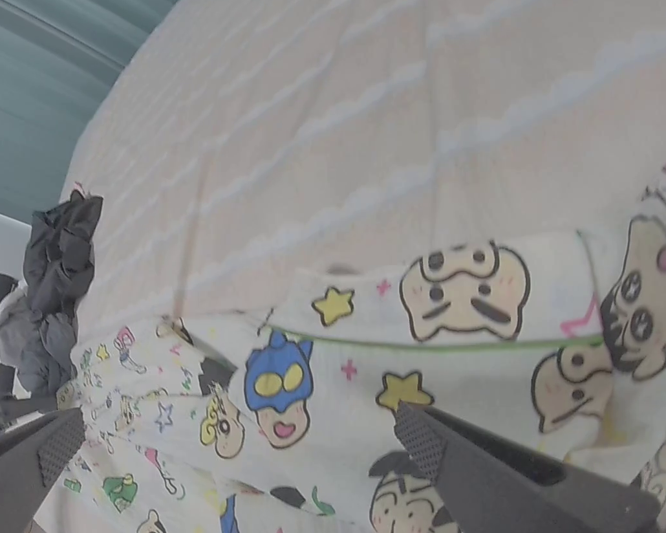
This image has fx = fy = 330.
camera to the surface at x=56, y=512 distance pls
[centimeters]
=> Approximately 32.2 cm
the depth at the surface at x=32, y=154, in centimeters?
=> Approximately 139.0 cm
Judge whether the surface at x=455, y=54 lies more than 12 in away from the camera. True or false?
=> False
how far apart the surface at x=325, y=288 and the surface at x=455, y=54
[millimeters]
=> Approximately 165 mm
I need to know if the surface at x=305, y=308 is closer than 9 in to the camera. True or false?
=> True
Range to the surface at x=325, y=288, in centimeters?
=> Approximately 17.5 cm
